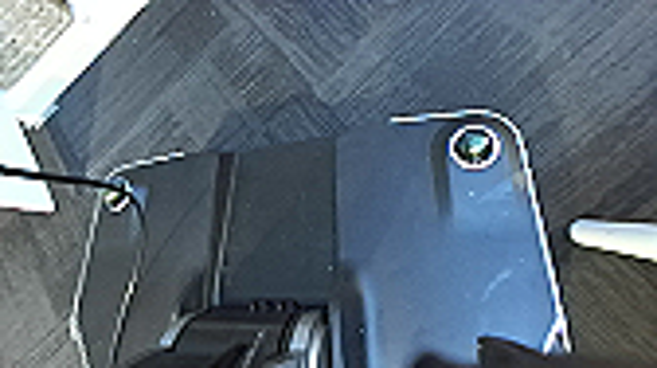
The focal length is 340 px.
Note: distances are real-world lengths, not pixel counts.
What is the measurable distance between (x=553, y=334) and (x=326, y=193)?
0.30m

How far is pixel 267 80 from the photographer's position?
33.23 inches

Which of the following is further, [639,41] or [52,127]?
[52,127]

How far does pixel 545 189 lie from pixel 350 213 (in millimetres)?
423

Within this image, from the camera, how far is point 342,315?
39.9cm

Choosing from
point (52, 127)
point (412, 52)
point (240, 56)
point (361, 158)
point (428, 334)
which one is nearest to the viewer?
point (428, 334)

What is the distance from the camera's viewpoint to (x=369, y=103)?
2.482 ft

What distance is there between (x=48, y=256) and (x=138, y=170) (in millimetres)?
619

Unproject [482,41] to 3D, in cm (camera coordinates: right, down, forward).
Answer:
(34.0, -30.2, 70.4)

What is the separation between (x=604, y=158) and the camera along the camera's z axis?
607 mm

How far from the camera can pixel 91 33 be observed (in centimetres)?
99.6

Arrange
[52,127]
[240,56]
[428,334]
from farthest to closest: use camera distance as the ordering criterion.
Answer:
[52,127]
[240,56]
[428,334]

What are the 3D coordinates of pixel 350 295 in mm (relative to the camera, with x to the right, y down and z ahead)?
(37, 130, 408)

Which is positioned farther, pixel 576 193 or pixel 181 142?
pixel 181 142

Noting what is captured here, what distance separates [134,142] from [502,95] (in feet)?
2.99

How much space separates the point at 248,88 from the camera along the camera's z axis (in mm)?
857

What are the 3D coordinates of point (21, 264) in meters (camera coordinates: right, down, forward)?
(-0.859, 0.222, 0.978)

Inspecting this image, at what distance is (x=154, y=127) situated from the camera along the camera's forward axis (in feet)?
3.03

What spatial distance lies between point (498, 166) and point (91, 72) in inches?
45.38

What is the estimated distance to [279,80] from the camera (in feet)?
2.74

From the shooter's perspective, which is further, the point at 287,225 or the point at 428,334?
the point at 287,225

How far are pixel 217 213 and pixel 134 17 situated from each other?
2.770 ft

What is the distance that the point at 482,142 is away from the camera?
40.7 cm
